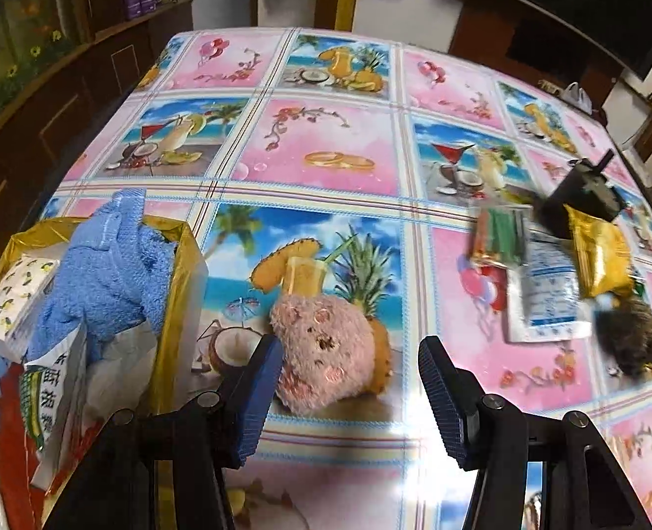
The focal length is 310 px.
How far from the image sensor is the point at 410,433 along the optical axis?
0.426 ft

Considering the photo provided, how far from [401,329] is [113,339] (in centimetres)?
14.7

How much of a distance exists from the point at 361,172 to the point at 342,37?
0.259 m

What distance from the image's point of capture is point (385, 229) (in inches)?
7.60

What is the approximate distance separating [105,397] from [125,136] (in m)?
0.262

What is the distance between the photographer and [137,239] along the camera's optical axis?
0.388 ft

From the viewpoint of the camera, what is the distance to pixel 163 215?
0.191 meters

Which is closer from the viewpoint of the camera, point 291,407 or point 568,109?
point 291,407

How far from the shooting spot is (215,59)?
0.302 metres

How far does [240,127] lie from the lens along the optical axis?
245 millimetres

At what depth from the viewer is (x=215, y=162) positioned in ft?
0.720

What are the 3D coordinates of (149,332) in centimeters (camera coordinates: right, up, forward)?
(-7.2, -2.7, 10.7)

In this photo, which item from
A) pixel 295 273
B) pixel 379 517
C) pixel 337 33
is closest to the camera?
pixel 379 517

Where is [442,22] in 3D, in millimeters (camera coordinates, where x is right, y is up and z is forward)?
(501, 1120, 991)

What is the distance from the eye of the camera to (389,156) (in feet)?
0.766

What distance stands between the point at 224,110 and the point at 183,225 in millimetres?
185

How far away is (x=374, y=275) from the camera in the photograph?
175 millimetres

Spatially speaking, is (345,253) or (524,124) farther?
(524,124)

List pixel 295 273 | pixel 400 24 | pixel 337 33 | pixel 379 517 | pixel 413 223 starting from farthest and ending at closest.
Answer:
pixel 400 24
pixel 337 33
pixel 413 223
pixel 295 273
pixel 379 517

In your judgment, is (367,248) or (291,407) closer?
(291,407)

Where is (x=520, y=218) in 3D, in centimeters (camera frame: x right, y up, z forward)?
(13.8, 3.4, 18.4)

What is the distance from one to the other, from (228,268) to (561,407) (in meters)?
0.224

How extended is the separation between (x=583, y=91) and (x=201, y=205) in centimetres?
185.1
